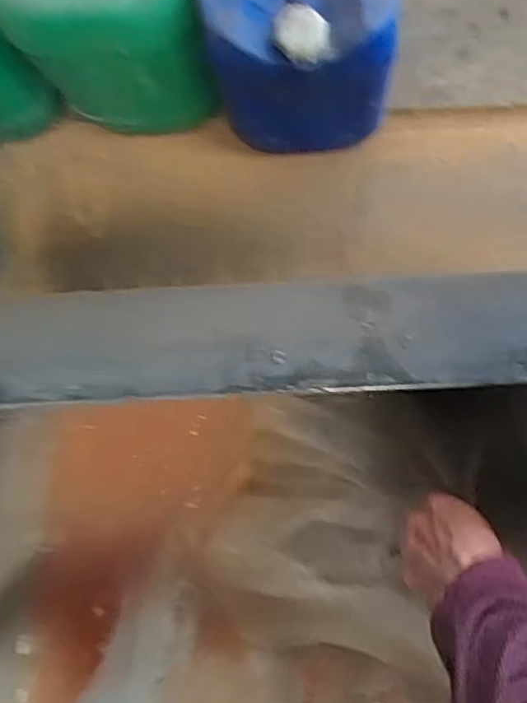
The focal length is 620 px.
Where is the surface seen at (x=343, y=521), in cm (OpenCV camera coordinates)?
(7.5, 15.6, 59.2)

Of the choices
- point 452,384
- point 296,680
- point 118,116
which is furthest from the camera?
point 118,116

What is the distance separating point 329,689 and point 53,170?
39.01 inches

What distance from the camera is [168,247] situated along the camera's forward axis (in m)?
1.26

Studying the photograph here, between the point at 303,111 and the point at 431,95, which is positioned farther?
the point at 431,95

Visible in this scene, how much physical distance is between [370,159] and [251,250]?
0.29m

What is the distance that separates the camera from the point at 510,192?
3.839 feet

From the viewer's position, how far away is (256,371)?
41.4 cm

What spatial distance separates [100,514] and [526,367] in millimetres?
531

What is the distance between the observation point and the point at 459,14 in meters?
1.11

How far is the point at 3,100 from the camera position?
102.7 cm

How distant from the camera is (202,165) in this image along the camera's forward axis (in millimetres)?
1181

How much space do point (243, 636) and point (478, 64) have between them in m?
1.04

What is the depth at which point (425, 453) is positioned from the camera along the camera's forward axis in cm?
58.5

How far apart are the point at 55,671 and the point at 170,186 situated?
81.8cm

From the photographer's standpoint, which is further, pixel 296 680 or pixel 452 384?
pixel 296 680

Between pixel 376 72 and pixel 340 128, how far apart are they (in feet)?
0.66

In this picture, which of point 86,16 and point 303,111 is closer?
point 86,16

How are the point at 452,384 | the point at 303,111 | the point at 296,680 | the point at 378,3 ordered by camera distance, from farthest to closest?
the point at 303,111 > the point at 378,3 > the point at 296,680 > the point at 452,384

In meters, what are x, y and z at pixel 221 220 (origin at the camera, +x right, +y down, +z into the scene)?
(-0.082, -0.258, 1.212)

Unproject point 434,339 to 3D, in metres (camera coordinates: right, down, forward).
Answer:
(0.113, -0.008, 0.406)

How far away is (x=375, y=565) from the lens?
0.56m

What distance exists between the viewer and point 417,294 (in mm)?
411
